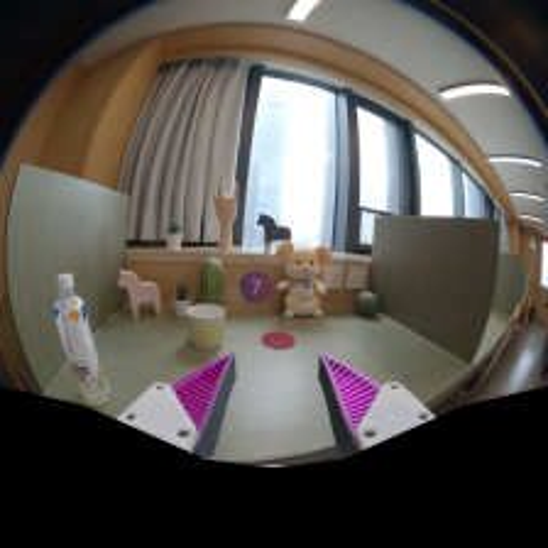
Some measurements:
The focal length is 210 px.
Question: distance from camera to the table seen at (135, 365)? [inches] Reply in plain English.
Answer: The z-distance from the camera to the table seen at (135, 365) is 13.7in.

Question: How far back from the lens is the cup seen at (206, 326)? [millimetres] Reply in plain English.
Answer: From the lens, the cup seen at (206, 326) is about 453mm away.

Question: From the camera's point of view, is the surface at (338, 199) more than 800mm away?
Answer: yes

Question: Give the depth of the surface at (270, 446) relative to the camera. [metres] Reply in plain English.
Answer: In this image, the depth of the surface at (270, 446) is roughly 0.223m.

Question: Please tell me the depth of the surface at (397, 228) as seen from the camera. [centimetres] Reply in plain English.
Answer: From where the picture was taken, the surface at (397, 228) is about 70.1cm away.

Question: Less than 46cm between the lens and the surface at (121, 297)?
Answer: no

